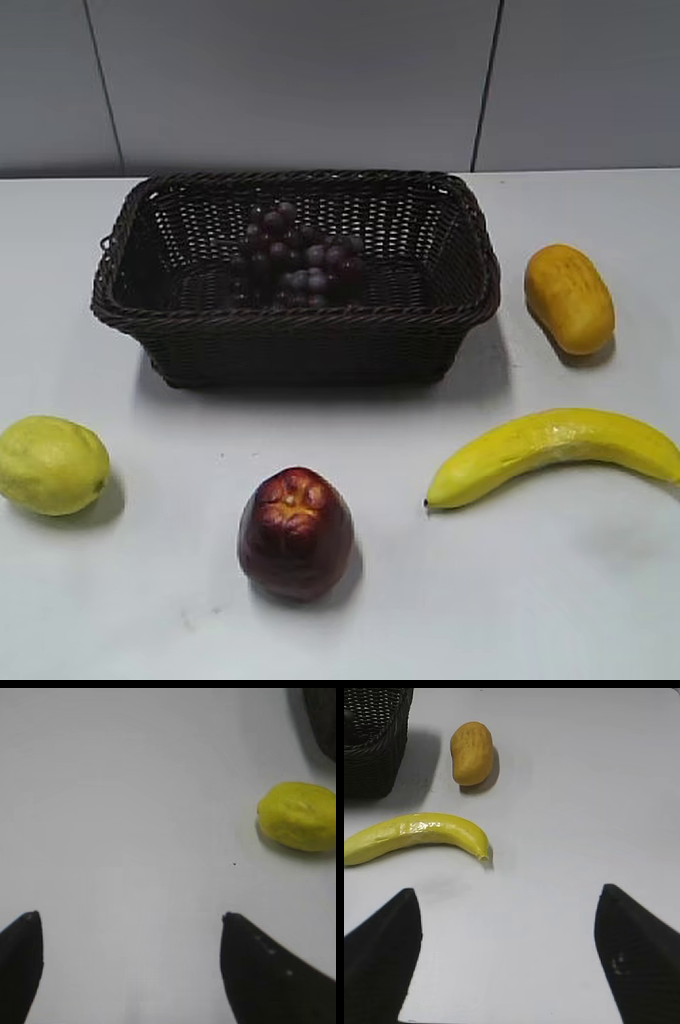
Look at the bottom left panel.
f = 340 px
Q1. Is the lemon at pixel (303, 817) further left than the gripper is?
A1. no

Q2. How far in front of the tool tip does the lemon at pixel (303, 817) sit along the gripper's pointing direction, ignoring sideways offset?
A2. Estimated 194 millimeters.

